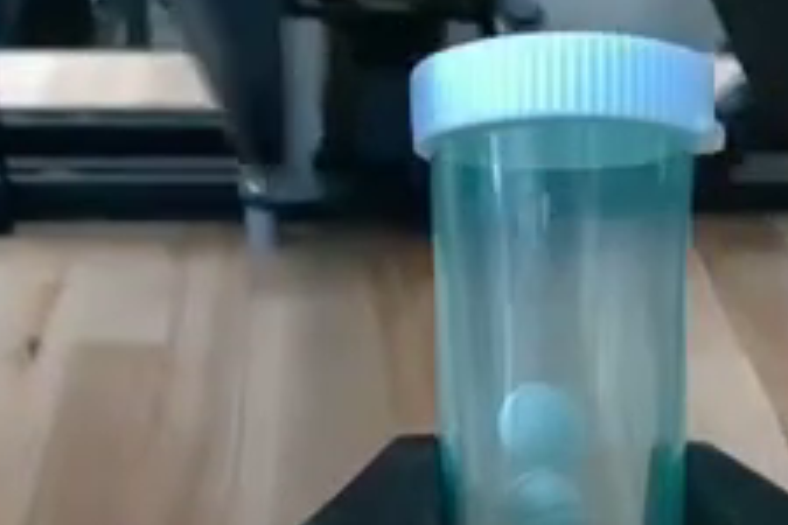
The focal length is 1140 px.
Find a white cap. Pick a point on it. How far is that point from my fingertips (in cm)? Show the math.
Where the fingertips would meet: at (575, 499), depth: about 11.0 cm
White cap: at (520, 78), depth: about 9.6 cm
Forward = object depth - fingertip depth = 9.6 - 11.0 = -1.4 cm
Right of the fingertips: about -0.6 cm
Down from the fingertips: about -3.8 cm
Straight-line distance = sqrt(forward^2 + right^2 + down^2) = sqrt((-1.4)^2 + (-0.6)^2 + (-3.8)^2) = 4.1 cm
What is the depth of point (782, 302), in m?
0.465
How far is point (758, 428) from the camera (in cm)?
39.8
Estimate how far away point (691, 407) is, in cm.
40.6
